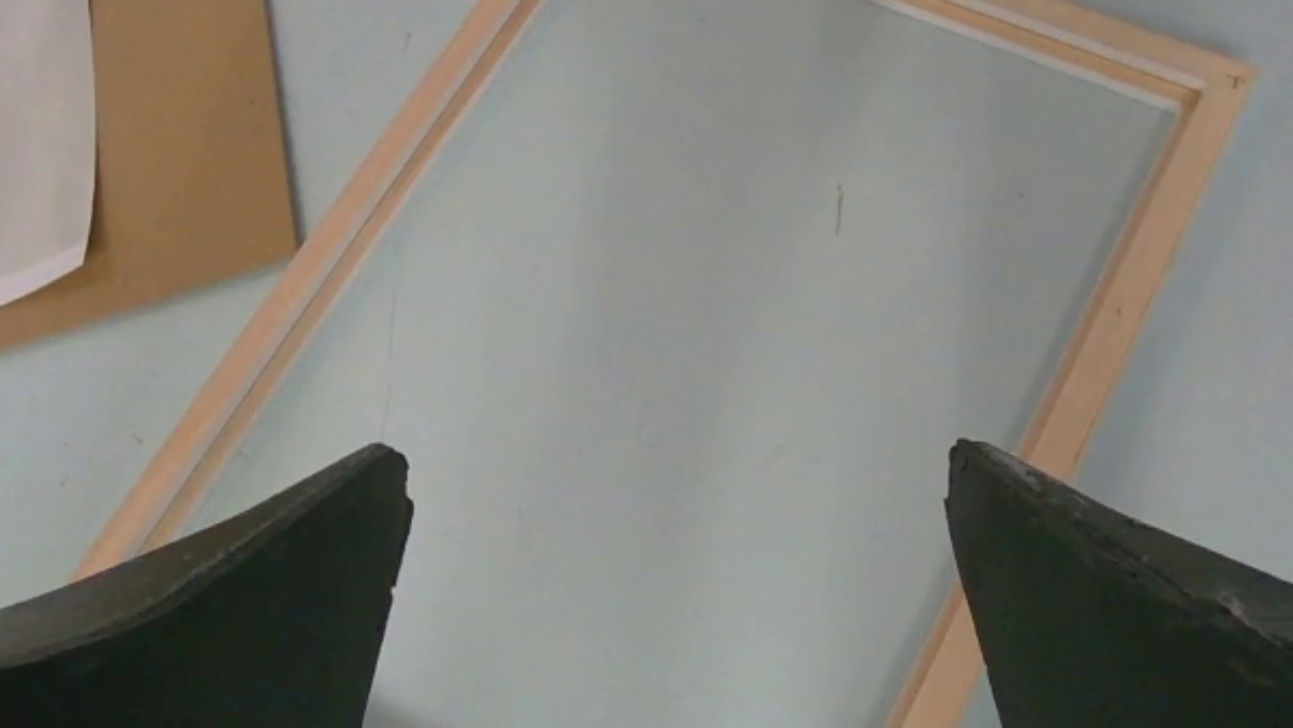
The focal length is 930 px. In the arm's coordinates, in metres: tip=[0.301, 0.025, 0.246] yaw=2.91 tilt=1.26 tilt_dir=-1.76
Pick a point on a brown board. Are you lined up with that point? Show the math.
Brown board: at (190, 197)
Spot straight below the gripper: (755, 609)
Gap right in the image ≈ -0.274 m
Gap up in the image ≈ 0.202 m
Image right, in the arm's axes = (cos(yaw), sin(yaw)) = (cos(2.91), sin(2.91)) = (-0.973, 0.230)
Image up, in the arm's axes = (-sin(yaw), cos(yaw)) = (-0.230, -0.973)
Move = gap right × image right + gap up × image up = -0.274 × (-0.973, 0.230) + 0.202 × (-0.230, -0.973) = (0.220, -0.260) m
Goal = tip + move = (0.301, 0.025) + (0.220, -0.260) = (0.521, -0.235) m
Length of the move = √(0.220² + (-0.260)²) = 0.341 m
Lined up (within 0.02 m)? 0.341 ≥ 0.02, so no
